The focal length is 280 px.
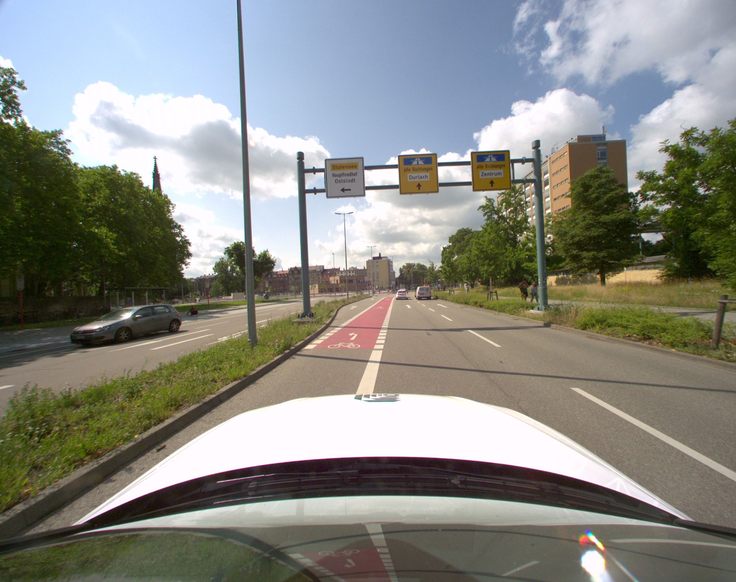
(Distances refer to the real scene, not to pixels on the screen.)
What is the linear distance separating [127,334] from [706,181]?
17912 millimetres

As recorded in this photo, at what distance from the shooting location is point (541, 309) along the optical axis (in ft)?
37.9

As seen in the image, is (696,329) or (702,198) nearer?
(702,198)

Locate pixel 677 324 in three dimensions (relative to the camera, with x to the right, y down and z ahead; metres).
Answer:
(7.79, 0.89, 7.06)

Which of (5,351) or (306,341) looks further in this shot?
(5,351)

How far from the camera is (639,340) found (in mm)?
6751

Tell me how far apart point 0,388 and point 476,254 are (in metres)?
20.2

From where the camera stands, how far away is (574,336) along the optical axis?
26.1ft

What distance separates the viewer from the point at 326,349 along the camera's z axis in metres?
7.08

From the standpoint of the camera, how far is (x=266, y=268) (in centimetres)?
5116

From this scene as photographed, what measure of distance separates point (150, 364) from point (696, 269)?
3476 centimetres

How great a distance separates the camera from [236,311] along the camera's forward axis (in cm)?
3032

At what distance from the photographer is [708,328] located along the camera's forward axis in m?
6.47

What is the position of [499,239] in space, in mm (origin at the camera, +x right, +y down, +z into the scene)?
(18144, -7047, 39482)

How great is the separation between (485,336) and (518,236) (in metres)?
38.8

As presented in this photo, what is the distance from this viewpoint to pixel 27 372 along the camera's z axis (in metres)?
6.74

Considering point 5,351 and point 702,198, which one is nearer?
point 702,198

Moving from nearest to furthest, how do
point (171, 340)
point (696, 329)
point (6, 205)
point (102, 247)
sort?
1. point (696, 329)
2. point (171, 340)
3. point (6, 205)
4. point (102, 247)

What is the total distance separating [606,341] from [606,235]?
22682mm

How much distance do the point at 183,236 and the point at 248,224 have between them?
42494 millimetres

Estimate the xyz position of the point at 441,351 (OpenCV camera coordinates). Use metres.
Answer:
(1.64, 1.46, 6.58)

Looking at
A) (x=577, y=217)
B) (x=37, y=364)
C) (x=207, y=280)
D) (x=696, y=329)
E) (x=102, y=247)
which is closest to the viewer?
(x=696, y=329)

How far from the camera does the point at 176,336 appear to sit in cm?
1204
